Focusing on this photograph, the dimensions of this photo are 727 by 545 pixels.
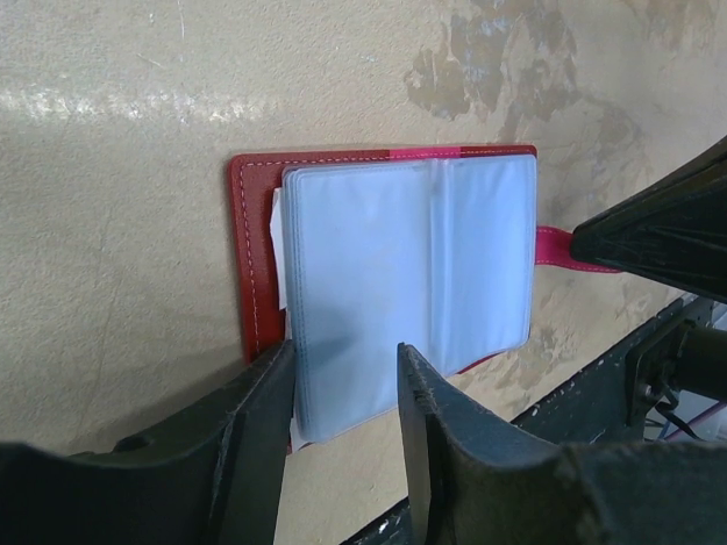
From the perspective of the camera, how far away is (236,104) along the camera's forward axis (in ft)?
0.42

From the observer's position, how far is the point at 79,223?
11.0 cm

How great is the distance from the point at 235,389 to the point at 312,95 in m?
0.09

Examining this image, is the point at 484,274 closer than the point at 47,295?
No

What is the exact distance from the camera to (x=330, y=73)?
0.15 m

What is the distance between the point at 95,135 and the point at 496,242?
0.16 meters

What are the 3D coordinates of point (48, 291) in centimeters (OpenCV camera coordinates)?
(-7.5, 0.4, 10.8)

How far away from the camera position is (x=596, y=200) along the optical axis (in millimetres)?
281

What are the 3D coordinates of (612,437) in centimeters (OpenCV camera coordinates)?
(20.4, 13.5, 36.4)

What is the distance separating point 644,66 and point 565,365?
202 millimetres

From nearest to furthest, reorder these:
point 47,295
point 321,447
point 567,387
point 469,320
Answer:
point 47,295 → point 321,447 → point 469,320 → point 567,387

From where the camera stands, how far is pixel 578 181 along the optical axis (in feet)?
0.86

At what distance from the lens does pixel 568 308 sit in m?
0.28

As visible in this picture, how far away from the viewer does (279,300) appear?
0.471 feet

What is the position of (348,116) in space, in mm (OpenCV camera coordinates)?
(-5, -52, 153)

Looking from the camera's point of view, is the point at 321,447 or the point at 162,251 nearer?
the point at 162,251

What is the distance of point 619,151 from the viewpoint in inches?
11.41

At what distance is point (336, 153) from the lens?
152 mm

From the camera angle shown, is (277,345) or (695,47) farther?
(695,47)

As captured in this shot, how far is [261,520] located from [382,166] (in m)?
0.11

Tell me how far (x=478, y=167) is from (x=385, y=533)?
6.66 inches

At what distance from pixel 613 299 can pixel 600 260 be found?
0.13 meters

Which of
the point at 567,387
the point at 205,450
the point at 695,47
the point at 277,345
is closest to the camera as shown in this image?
the point at 205,450
